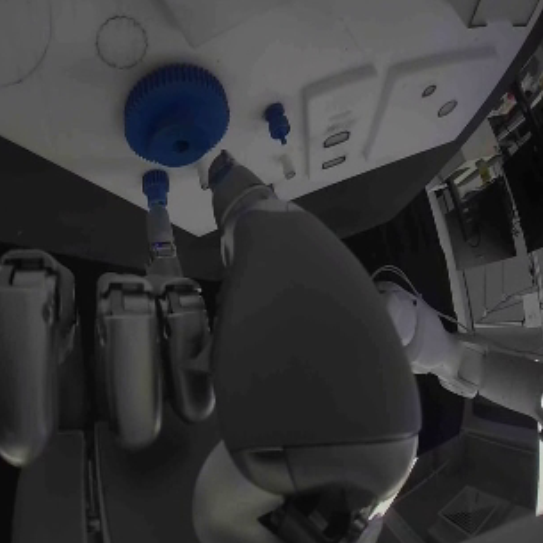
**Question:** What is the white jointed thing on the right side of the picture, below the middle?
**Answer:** It looks like part of a white robot arm.

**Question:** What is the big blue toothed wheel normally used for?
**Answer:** passing on turning motion

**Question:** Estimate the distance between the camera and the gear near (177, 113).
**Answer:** 10.0 cm

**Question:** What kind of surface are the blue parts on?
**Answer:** They are on a flat, pale white surface with dark sides.

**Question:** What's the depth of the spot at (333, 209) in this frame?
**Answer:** 41.1 cm

